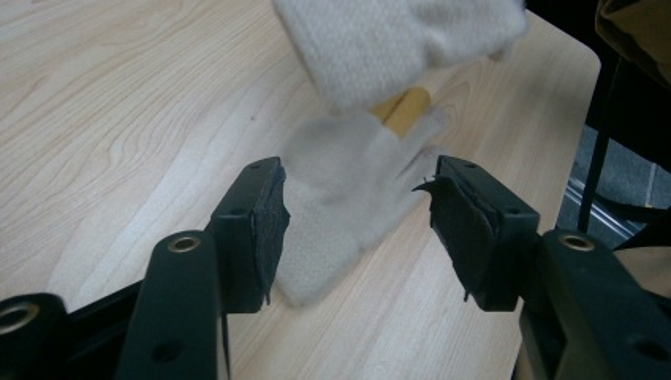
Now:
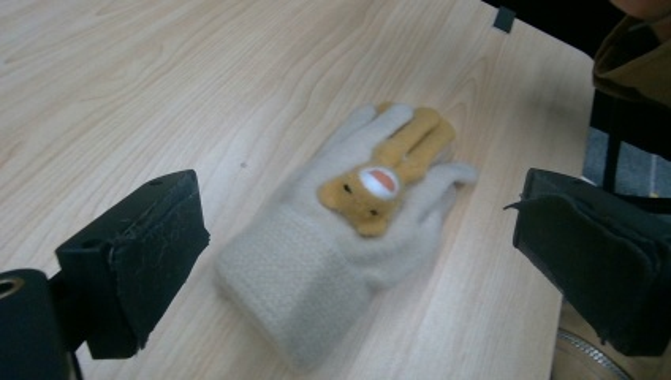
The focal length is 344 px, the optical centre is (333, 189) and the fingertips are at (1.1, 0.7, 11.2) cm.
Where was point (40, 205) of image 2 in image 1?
[60, 135]
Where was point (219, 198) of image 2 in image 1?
[228, 146]
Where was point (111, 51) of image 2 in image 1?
[133, 2]
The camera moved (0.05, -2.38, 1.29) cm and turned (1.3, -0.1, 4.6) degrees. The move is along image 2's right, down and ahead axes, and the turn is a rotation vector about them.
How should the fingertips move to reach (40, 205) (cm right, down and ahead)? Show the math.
In image 1: (60, 135)
Lens distortion: small
With the camera's turn undone = (60, 135) rotated by (-1.3, 0.1, -4.6) degrees = (59, 165)
Parallax in y = 165 − 205 = -40 px
Pixels from centre = 165 − 189 = -24 px
Depth = (focal length × move down − pixels from centre × move ahead) ÷ parallax = (344 × (-2.38) − (-24) × 1.29) ÷ (-40) = (-818.72 − (-30.96)) ÷ (-40) = -787.76 ÷ (-40) = 19.7 cm
Right of the camera ≈ -17.0 cm
Down from the camera ≈ 0.9 cm
From the fingertips = (right, down, depth) − fingertips = (-17.0, 0.9, 19.7) − (1.1, 0.7, 11.2) = (-18.1, 0.2, 8.5) cm
Would the fingertips close on that exact spot? no
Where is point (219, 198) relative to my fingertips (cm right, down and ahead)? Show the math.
In image 1: (228, 146)
Lens distortion: small
With the camera's turn undone = (228, 146) rotated by (-1.3, 0.1, -4.6) degrees = (226, 162)
Parallax in y = 162 − 198 = -36 px
Pixels from centre = 162 − 189 = -27 px
Depth = (focal length × move down − pixels from centre × move ahead) ÷ parallax = (344 × (-2.38) − (-27) × 1.29) ÷ (-36) = (-818.72 − (-34.83)) ÷ (-36) = -783.89 ÷ (-36) = 21.8 cm
Right of the camera = (x − centre x) × depth ÷ focal length = (219 − 333) × 21.8 ÷ 344 = -7.2 cm
Down from the camera = (y − centre y) × depth ÷ focal length = (198 − 189) × 21.8 ÷ 344 = 0.6 cm
From the fingertips = (right, down, depth) − fingertips = (-7.2, 0.6, 21.8) − (1.1, 0.7, 11.2) = (-8.3, -0.1, 10.6) cm
Would the fingertips close on that exact spot? no
